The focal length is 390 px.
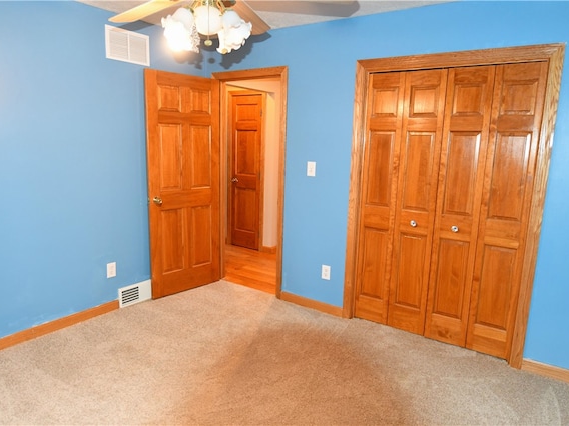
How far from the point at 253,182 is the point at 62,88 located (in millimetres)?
2791

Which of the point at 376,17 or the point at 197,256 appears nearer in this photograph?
the point at 376,17

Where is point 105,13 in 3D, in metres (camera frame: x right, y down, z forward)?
(-1.34, -1.50, 2.95)

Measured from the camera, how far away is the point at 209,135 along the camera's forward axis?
377 cm

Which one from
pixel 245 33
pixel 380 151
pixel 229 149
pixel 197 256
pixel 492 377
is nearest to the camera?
pixel 245 33

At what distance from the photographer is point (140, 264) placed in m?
3.51

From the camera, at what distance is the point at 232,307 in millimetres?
3467

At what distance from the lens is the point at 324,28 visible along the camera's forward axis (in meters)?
3.12

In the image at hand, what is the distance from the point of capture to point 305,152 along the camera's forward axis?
3368 millimetres

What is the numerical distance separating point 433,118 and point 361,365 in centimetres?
180

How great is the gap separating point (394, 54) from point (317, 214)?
4.60 feet

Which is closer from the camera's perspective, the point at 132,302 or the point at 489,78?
the point at 489,78

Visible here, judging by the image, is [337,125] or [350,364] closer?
[350,364]

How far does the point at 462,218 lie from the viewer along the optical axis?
274 centimetres

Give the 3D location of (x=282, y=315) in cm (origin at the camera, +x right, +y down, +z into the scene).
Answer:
(-1, 88, 334)

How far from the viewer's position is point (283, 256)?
365cm

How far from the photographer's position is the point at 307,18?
9.94ft

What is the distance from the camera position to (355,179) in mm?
3102

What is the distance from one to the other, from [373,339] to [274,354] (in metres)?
0.78

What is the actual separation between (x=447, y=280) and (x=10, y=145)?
10.4 ft

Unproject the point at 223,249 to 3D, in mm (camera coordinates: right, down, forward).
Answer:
(-648, 393, 4179)

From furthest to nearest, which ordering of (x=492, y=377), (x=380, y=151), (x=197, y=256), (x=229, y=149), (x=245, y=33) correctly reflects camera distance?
1. (x=229, y=149)
2. (x=197, y=256)
3. (x=380, y=151)
4. (x=492, y=377)
5. (x=245, y=33)

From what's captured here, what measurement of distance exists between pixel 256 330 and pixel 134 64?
2379 millimetres
